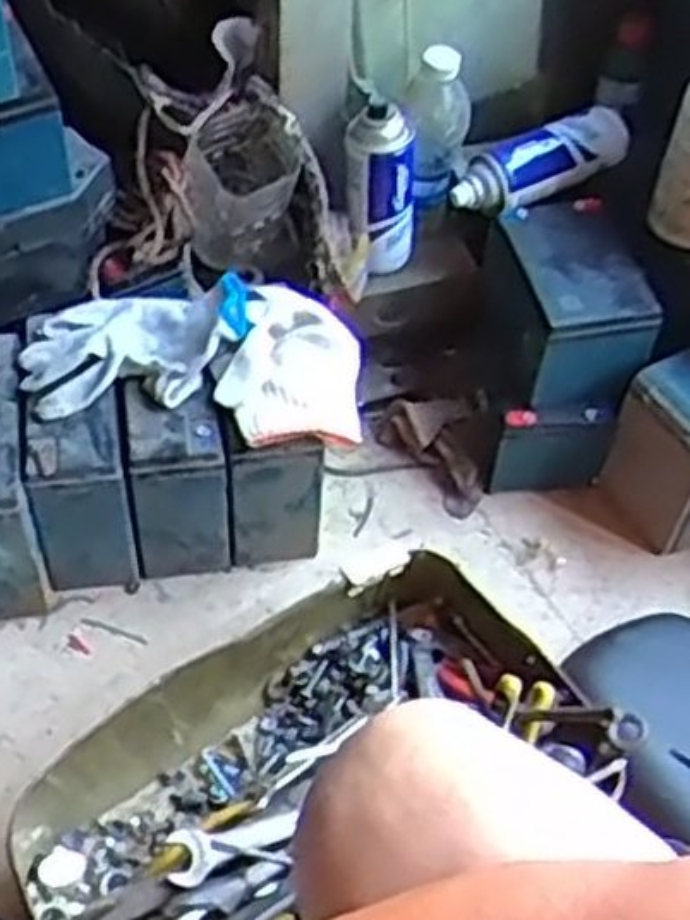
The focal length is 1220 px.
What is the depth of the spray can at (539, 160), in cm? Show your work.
Edges: (448, 197), (629, 129)
Actual size ~ 17.2 cm
Size in the image = sqrt((629 - 448)**2 + (197 - 129)**2) = 193 px
Depth = focal length * actual size / size in the image = 1220 * 17.2 / 193 = 108.7 cm
